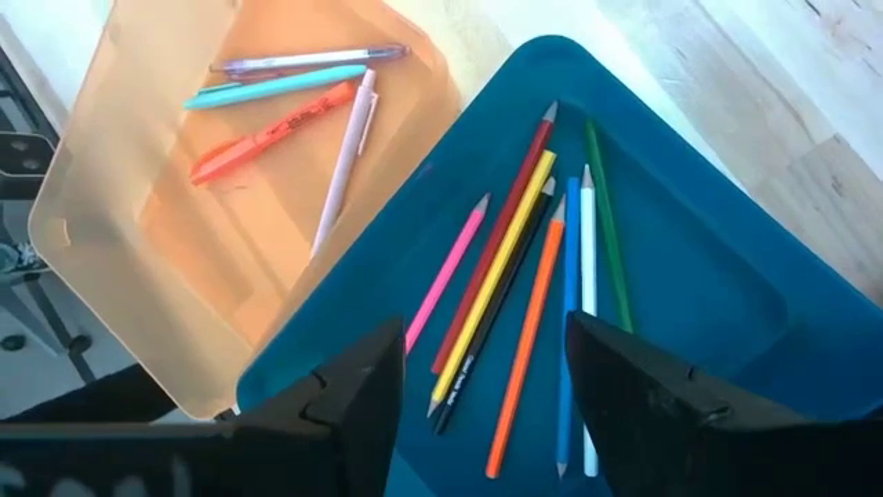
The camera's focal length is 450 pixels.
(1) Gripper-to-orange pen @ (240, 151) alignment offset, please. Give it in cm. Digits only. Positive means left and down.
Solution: (14.8, -1.3)
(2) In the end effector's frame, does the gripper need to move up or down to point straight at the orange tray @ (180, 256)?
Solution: down
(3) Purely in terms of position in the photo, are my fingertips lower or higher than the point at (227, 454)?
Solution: higher
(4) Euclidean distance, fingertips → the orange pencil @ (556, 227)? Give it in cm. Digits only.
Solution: 14.5
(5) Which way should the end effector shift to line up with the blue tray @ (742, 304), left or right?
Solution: right
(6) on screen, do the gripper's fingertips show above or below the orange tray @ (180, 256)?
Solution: below
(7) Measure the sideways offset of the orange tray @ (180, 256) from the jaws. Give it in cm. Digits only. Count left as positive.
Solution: 21.2
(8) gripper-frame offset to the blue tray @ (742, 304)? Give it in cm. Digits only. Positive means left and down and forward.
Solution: (-14.1, 4.8, 10.4)
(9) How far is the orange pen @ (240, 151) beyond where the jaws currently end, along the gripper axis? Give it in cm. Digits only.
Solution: 21.3
